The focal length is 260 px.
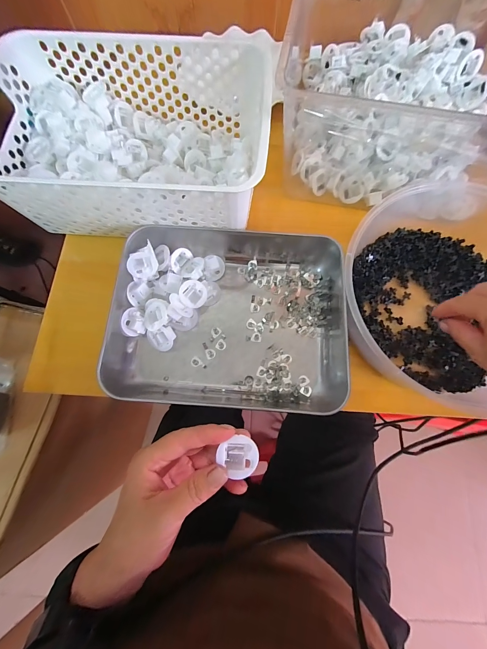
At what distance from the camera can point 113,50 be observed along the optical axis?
0.993 feet

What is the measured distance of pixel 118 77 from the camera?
330 millimetres

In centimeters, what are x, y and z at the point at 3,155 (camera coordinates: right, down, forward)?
(-27.3, -19.2, 29.8)

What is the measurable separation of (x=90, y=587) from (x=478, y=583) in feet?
3.107

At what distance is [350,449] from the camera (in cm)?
40.7

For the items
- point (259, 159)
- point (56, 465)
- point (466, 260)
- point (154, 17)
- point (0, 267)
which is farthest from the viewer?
point (0, 267)

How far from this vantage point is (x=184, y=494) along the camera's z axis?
0.634ft

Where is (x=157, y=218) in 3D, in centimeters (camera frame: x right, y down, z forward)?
(-9.6, -11.9, 29.4)

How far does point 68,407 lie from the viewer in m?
0.377

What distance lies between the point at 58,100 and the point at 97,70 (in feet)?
0.209

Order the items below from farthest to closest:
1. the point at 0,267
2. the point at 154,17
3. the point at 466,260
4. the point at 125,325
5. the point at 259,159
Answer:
1. the point at 0,267
2. the point at 154,17
3. the point at 466,260
4. the point at 125,325
5. the point at 259,159

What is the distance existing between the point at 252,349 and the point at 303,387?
0.073 metres

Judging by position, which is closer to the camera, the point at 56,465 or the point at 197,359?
the point at 197,359

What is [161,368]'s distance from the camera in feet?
1.020

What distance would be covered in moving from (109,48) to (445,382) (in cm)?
54.1

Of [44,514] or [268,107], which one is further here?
[44,514]

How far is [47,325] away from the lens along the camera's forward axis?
0.323 metres

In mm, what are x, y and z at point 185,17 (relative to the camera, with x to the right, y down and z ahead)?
(-125, -663, 566)

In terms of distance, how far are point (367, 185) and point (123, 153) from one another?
1.033 feet

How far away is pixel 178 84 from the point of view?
0.333 meters

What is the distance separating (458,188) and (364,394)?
297 millimetres

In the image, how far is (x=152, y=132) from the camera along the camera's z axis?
0.360 m

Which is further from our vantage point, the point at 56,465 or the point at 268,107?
the point at 56,465
